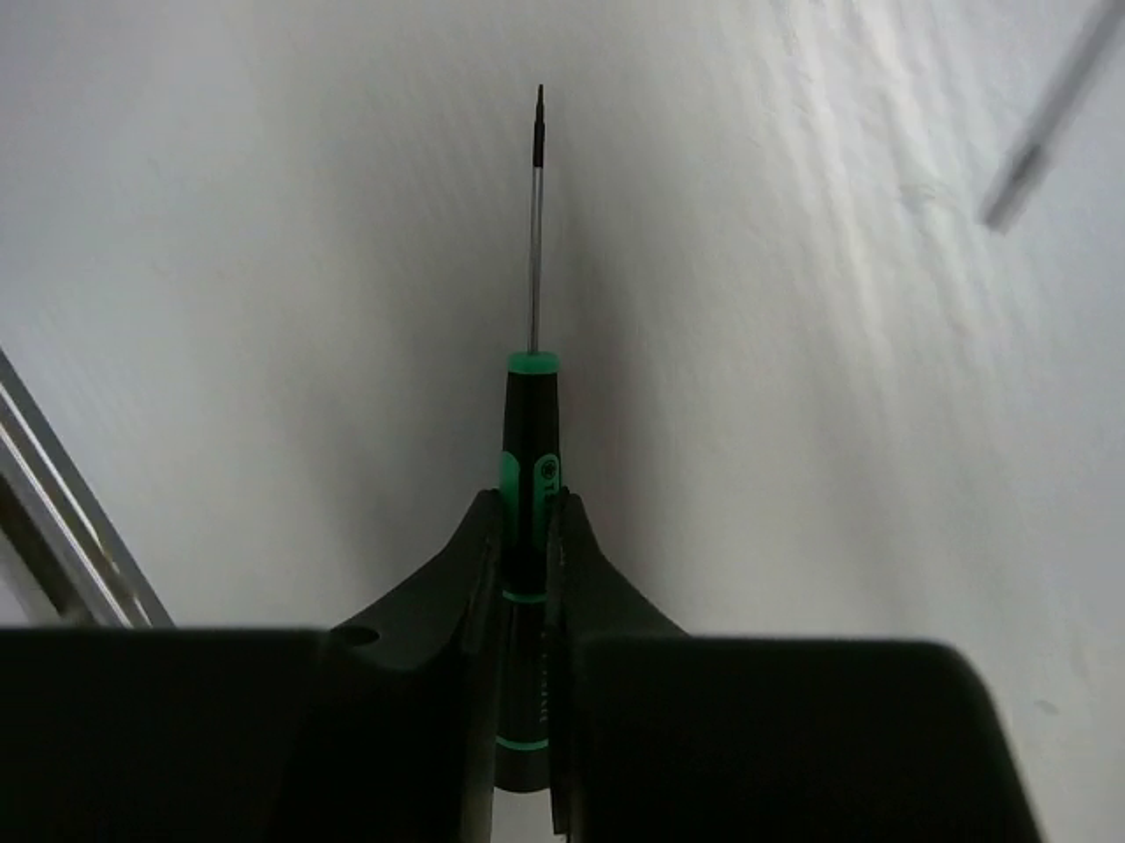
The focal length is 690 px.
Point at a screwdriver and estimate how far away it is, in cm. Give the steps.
Pixel: (529, 461)
Opposite edges: (504, 437), (558, 438)
Apparent size = √((558 − 504)² + (438 − 437)²) = 54 px
Actual size ≈ 1.0 cm
Distance from the camera = focal length × actual size / apparent size = 690 × 1.0 / 54 = 12.8 cm
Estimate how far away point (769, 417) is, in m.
0.139
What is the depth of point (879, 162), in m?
0.120
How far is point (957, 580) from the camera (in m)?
0.143
